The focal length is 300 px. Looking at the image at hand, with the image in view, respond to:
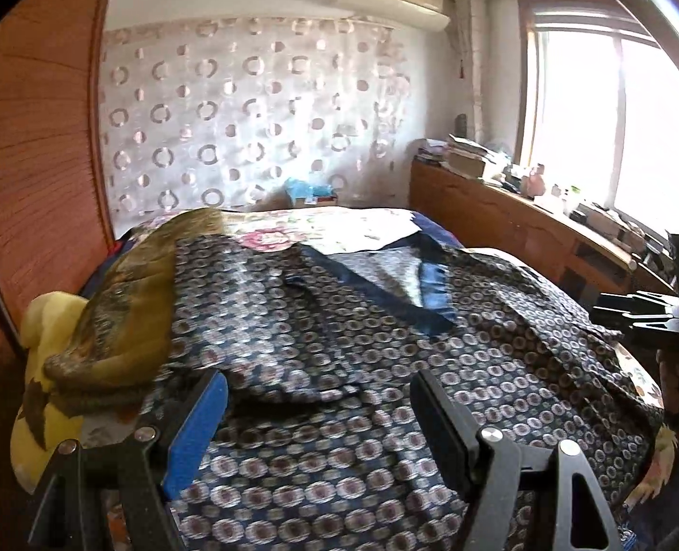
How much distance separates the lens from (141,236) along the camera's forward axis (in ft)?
3.378

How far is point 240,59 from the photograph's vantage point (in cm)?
152.2

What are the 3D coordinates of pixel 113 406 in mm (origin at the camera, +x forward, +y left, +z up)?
(165, 175, -98)

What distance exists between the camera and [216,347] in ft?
0.607

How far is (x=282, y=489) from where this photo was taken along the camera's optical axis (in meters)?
0.144

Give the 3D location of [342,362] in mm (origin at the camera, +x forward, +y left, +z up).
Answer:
(246, -3, -74)

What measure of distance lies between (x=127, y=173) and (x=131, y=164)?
0.066 metres

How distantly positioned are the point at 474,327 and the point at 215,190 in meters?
1.987

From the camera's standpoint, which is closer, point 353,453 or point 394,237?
point 353,453

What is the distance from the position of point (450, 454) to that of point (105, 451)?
98mm

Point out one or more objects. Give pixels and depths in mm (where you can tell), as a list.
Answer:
- yellow plush (53, 317)
- wooden headboard wall (23, 170)
- olive-brown folded blanket (133, 323): 217 mm
- blue collar band (436, 322)

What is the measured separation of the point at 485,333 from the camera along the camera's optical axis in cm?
30.1

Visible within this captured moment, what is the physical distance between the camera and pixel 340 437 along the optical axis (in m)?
0.184

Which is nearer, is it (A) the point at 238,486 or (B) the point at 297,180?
(A) the point at 238,486

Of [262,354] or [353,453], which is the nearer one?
[353,453]

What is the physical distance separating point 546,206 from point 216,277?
1.733 metres

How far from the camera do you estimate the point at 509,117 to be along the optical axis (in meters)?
1.727

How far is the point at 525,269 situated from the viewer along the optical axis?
1.523 ft
